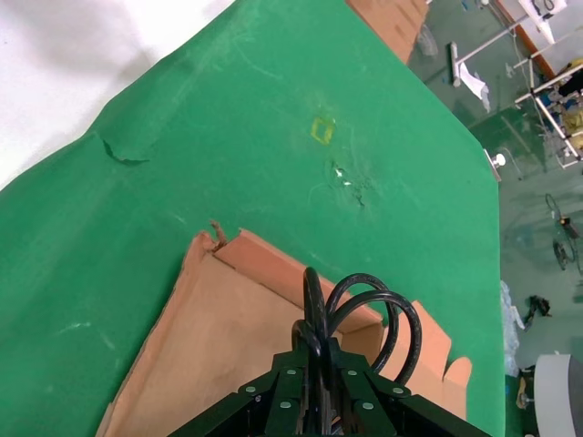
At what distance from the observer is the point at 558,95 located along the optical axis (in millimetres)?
3820

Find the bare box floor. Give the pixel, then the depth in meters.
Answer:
(201, 356), 0.295 meters

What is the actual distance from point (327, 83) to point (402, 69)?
235 millimetres

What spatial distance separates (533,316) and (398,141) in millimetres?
2556

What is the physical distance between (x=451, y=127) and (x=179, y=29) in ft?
1.81

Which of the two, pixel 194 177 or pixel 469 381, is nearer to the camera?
pixel 194 177

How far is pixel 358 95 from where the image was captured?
563 mm

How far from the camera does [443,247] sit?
567mm

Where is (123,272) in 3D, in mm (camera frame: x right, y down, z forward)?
(-135, 41, 282)

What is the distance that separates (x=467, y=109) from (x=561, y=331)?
6.190 feet

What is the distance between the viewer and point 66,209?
0.842 ft

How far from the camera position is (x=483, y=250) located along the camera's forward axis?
642mm

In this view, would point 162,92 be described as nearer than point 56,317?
No

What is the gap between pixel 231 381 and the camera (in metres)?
0.30

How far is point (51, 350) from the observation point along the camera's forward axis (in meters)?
0.24

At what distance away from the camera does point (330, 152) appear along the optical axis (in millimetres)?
480

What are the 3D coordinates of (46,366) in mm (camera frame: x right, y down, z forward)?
(-165, 97, 235)

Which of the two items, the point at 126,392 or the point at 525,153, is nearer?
the point at 126,392
